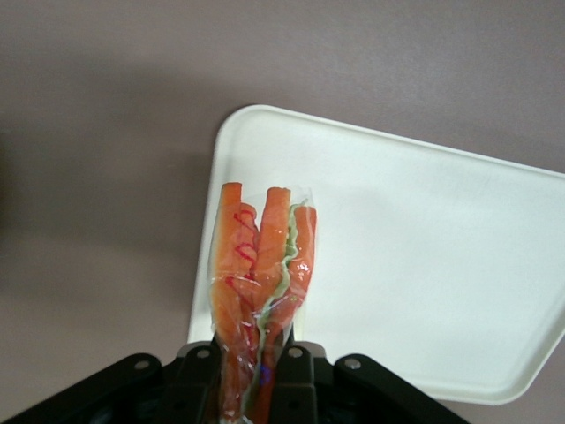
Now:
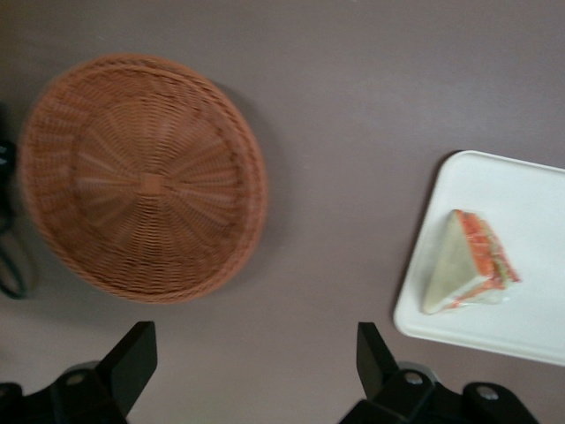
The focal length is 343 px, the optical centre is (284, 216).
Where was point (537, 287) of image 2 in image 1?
[383, 306]
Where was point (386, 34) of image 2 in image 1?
out of view
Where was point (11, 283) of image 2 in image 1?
out of view
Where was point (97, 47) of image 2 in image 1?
out of view
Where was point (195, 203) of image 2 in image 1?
out of view
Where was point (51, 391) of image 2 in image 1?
on the gripper
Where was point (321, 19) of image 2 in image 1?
out of view
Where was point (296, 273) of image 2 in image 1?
[36, 295]
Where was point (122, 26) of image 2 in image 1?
out of view
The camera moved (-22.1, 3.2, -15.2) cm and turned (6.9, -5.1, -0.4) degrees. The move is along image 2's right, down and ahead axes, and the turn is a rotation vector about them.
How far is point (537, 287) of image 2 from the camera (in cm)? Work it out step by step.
In image 1: (383, 306)
Lens distortion: small
Without the rotation = (383, 306) rotated by (-6.9, 5.1, 0.4) degrees = (421, 356)
Parallax in x = 421 - 537 = -116 px
Pixels from centre = 421 - 284 = 137 px
Depth = (focal length * move right - pixels from centre * move ahead) / parallax = (343 * (-22.1) - 137 * (-15.2)) / (-116) = (-7580.3 - (-2082.4)) / (-116) = -5497.9 / (-116) = 47.4 cm
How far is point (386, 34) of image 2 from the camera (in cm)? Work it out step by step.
In image 1: out of view, so can't triangulate
Depth: about 39.6 cm
